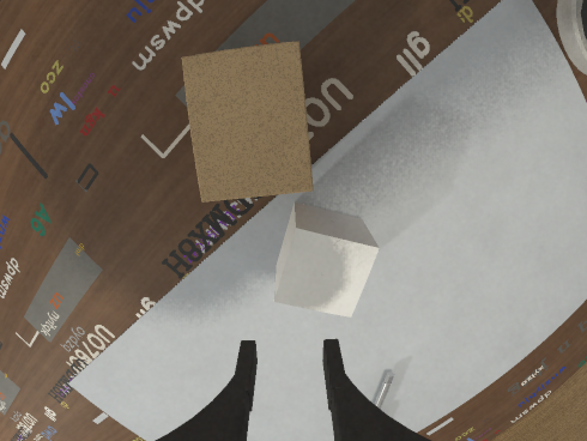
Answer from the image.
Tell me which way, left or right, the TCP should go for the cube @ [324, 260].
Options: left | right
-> right
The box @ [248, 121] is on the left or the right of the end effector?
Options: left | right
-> left
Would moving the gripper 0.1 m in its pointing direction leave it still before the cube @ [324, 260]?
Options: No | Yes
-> No
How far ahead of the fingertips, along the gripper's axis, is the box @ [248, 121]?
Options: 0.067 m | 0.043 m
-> 0.067 m
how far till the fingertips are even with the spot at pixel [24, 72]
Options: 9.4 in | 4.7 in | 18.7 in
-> 4.7 in
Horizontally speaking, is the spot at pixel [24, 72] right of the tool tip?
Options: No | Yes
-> No
